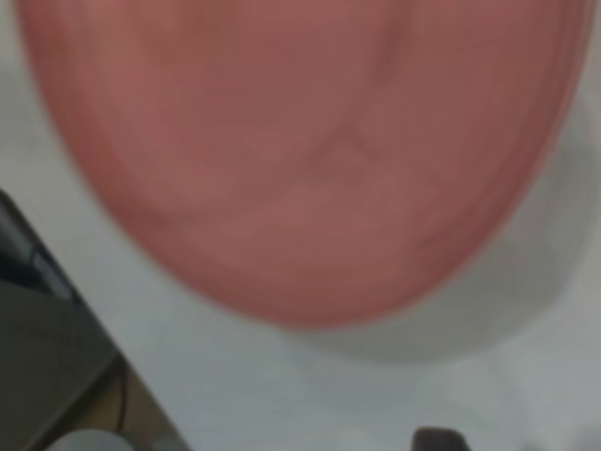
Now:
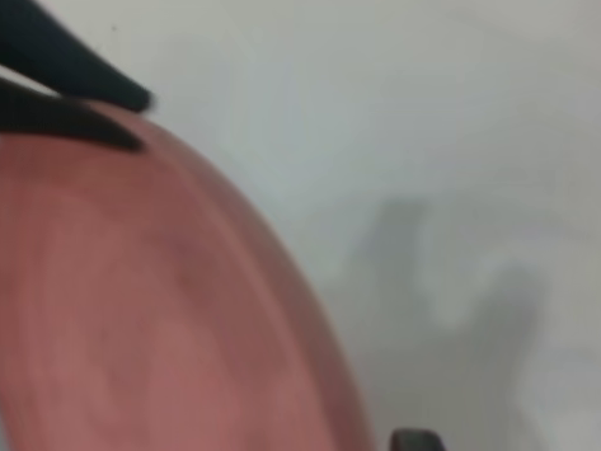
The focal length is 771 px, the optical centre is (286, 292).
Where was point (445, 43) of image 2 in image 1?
out of view
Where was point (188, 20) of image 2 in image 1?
out of view
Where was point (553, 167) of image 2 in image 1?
out of view
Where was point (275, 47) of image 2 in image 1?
out of view
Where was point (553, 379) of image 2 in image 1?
[552, 154]
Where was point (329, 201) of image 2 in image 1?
out of view
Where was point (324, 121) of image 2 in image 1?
out of view
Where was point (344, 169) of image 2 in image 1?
out of view
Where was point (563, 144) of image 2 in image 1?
out of view
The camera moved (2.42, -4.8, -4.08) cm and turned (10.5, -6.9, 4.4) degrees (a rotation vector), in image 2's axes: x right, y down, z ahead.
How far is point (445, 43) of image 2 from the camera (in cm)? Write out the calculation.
Same point in image 1: out of view, so can't triangulate
Depth by eye ≈ 43.4 cm
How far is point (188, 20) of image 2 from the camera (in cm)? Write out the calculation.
Same point in image 1: out of view, so can't triangulate
Depth by eye ≈ 54.4 cm
